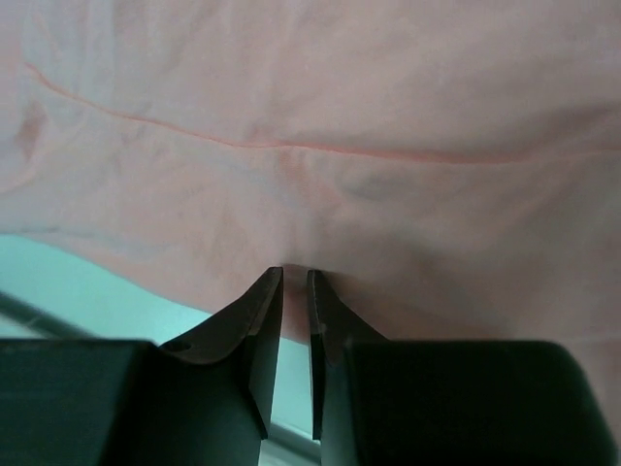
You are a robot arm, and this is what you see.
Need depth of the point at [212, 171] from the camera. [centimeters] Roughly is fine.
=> ~17 cm
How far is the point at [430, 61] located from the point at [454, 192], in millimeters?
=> ~42 mm
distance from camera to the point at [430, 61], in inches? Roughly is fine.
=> ~5 in
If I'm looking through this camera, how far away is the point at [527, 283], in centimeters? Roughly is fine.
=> ~12 cm
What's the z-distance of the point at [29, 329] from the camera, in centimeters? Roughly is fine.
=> ~32 cm
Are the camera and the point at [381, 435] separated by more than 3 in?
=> nope
